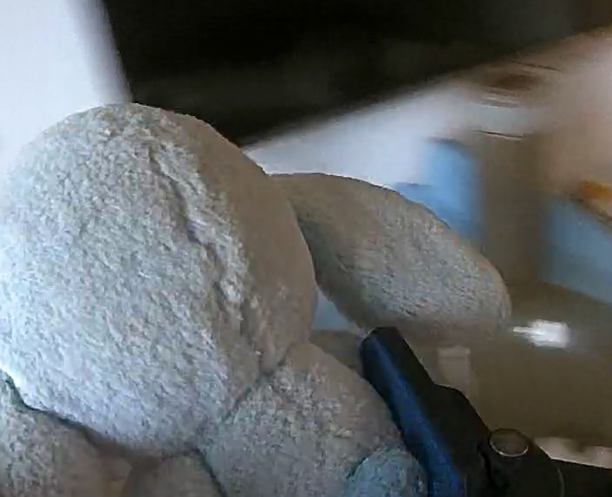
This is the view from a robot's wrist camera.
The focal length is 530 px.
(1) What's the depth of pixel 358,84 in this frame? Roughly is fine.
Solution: 49 cm
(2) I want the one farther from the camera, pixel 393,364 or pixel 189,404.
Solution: pixel 393,364
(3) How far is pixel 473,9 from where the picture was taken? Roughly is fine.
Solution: 51 cm
